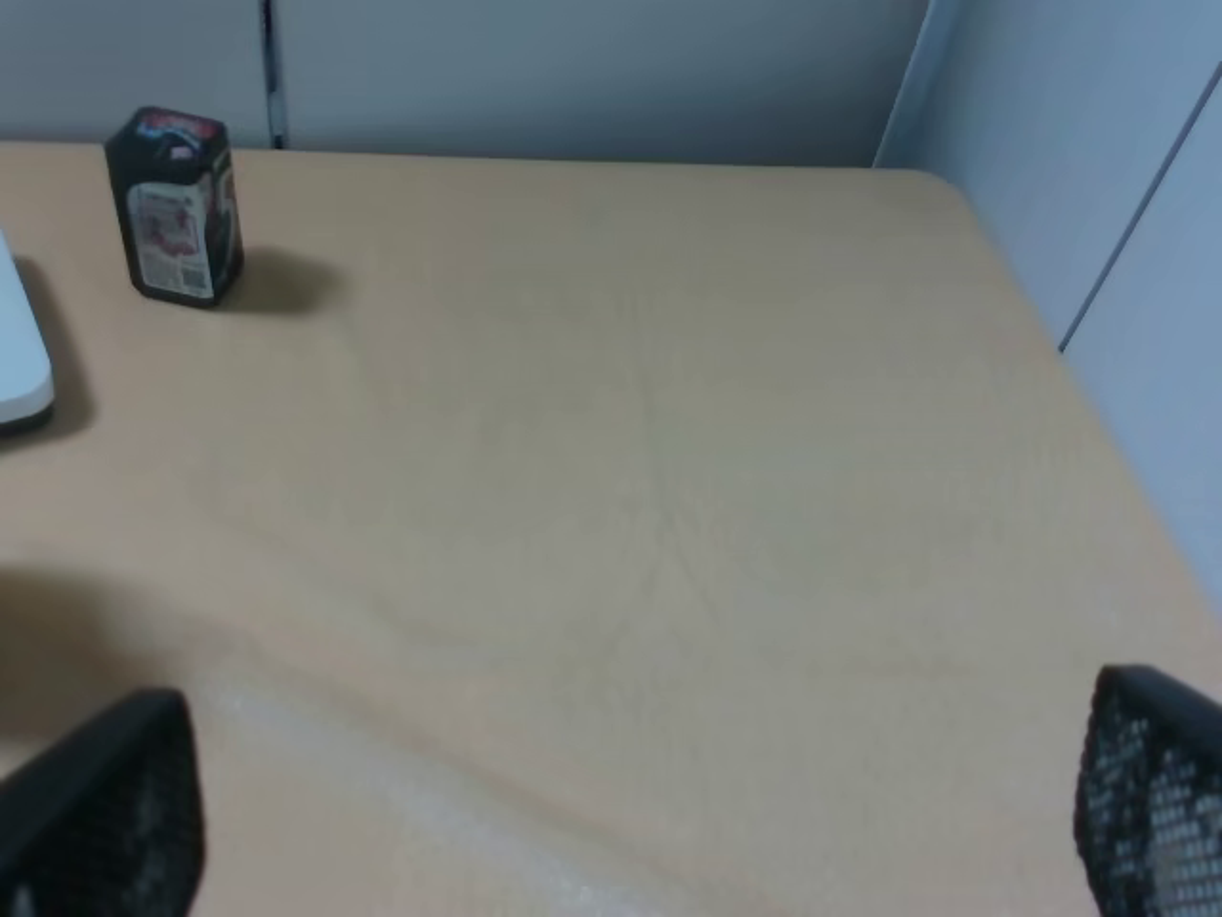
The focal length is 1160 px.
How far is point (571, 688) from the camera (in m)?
0.438
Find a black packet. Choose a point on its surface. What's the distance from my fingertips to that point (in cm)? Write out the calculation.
Where the fingertips would meet: pixel (638, 750), depth ~ 12.0 cm
Black packet: pixel (167, 157), depth ~ 50.8 cm
Ahead = object depth - fingertip depth = 50.8 - 12.0 = 38.8 cm
Right of the fingertips ~ -19.6 cm
Down from the fingertips ~ -16.1 cm
Straight-line distance = sqrt(ahead**2 + right**2 + down**2) = sqrt(38.8**2 + (-19.6)**2 + (-16.1)**2) = 46.4 cm
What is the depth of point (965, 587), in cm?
50.1
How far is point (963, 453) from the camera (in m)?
0.559
